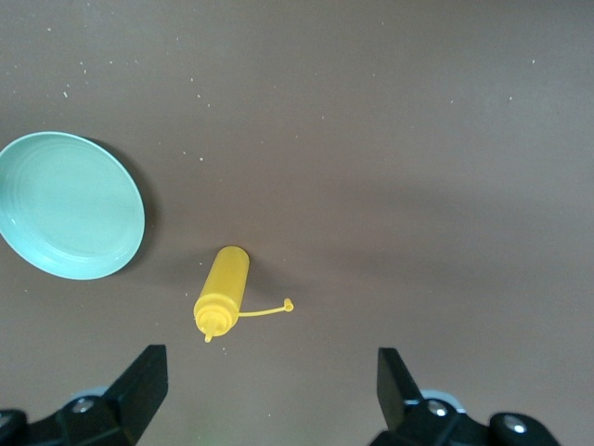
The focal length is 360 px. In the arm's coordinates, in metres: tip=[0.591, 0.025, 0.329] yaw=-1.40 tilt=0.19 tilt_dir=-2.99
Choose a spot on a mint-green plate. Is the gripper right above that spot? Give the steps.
Mint-green plate: at (70, 205)
Spot straight below the gripper: (289, 194)
Offset right in the image ≈ -0.296 m
Offset up in the image ≈ -0.011 m
Image right, in the arm's axes = (cos(yaw), sin(yaw)) = (cos(-1.40), sin(-1.40)) = (0.170, -0.985)
Image up, in the arm's axes = (-sin(yaw), cos(yaw)) = (0.985, 0.170)
Move = offset right · image right + offset up · image up = -0.296 · (0.170, -0.985) + (-0.011) · (0.985, 0.170) = (-0.061, 0.290) m
Goal = tip + move = (0.591, 0.025) + (-0.061, 0.290) = (0.530, 0.315) m
Distance to move = √((-0.061)² + 0.290²) = 0.296 m
Lined up (within 0.02 m)? 0.296 ≥ 0.02, so no
